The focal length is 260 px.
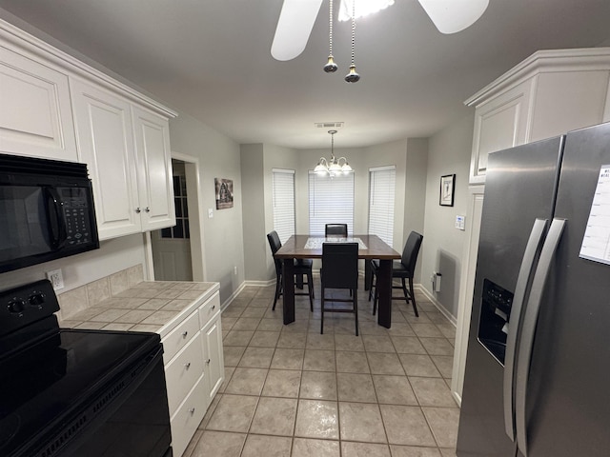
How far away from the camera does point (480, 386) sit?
123 centimetres

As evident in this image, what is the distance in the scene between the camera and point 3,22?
0.87m

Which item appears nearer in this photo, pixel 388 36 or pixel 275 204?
pixel 388 36

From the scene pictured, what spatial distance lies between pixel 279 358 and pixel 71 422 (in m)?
1.91

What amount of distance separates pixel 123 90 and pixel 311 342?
104 inches

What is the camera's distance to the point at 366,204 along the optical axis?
4820 millimetres

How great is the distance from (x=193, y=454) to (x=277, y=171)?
12.3 feet

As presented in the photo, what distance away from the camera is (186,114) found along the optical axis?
2.66m

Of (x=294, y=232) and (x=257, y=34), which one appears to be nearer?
(x=257, y=34)

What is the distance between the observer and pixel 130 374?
1.02 meters

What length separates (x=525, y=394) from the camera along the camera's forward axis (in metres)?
0.88

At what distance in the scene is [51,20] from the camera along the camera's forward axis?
4.07 ft

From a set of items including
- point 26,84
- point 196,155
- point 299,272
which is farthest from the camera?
point 299,272

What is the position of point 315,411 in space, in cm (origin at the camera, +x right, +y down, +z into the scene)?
(7, 136, 189)

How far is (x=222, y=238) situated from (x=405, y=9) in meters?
3.14

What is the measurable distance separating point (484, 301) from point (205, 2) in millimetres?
1848

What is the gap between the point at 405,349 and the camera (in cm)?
263

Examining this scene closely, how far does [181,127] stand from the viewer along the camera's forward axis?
2.58m

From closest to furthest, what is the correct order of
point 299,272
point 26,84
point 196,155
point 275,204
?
1. point 26,84
2. point 196,155
3. point 299,272
4. point 275,204

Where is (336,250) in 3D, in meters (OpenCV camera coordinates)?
(0.34, 0.24, 2.77)

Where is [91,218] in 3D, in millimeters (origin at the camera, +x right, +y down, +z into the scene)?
(-1007, -47, 1212)

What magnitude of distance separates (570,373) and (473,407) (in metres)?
0.72
